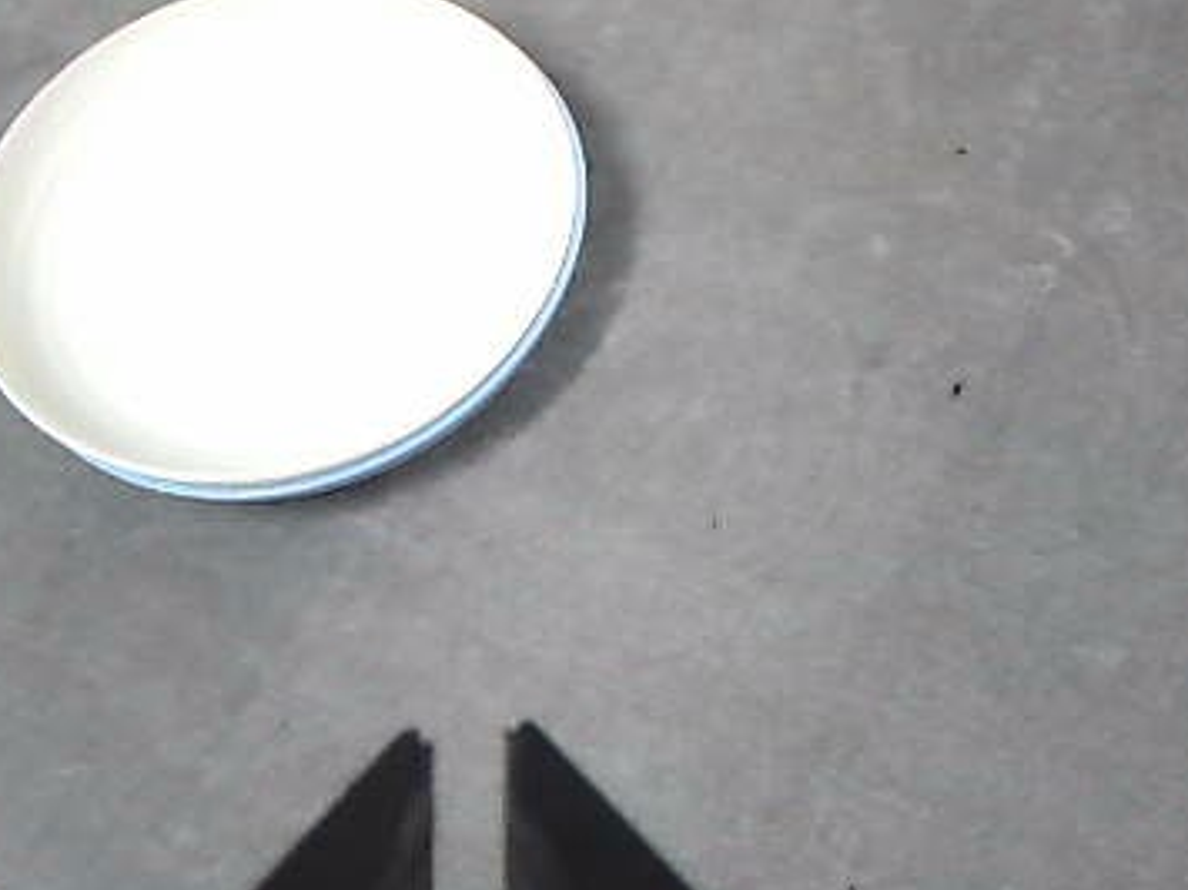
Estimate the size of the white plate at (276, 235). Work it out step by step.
True size ~ 19.4 cm
Edges: (64, 443), (483, 24)
Apparent size = sqrt((483 - 64)**2 + (443 - 24)**2) = 593 px
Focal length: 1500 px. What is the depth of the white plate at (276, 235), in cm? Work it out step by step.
Depth = focal length * true size / apparent size = 1500 * 19.4 / 593 = 49.1 cm
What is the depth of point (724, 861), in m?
0.386
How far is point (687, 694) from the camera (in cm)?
40.9
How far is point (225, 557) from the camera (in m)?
0.463
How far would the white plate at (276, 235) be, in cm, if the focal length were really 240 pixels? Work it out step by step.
Depth = focal length * true size / apparent size = 240 * 19.4 / 593 = 7.9 cm
